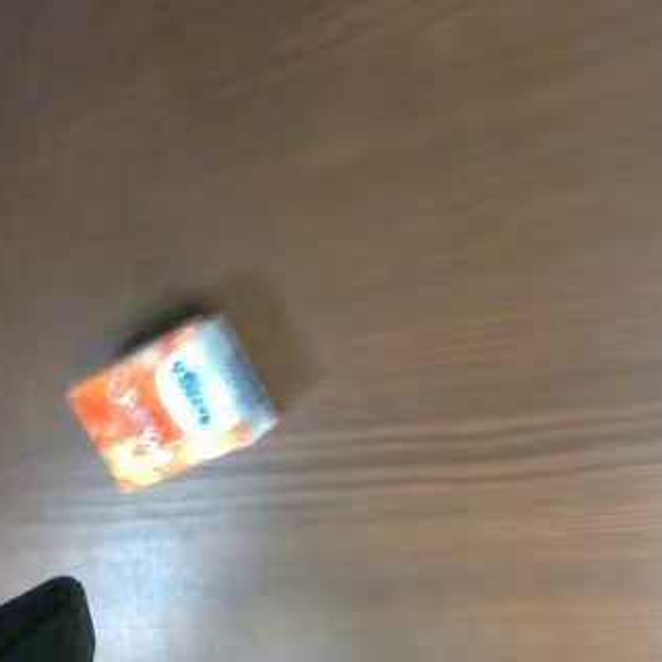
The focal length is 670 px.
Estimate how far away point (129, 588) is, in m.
0.369
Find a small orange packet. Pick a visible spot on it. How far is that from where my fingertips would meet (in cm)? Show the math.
Where the fingertips would meet: pixel (410, 616), depth ~ 9.5 cm
Small orange packet: pixel (172, 406), depth ~ 27.4 cm
Forward = object depth - fingertip depth = 27.4 - 9.5 = 17.9 cm
Right of the fingertips ~ -9.8 cm
Down from the fingertips ~ -2.0 cm
Distance = sqrt(forward**2 + right**2 + down**2) = sqrt(17.9**2 + (-9.8)**2 + (-2.0)**2) = 20.5 cm
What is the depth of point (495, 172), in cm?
23.5
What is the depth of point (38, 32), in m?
0.265
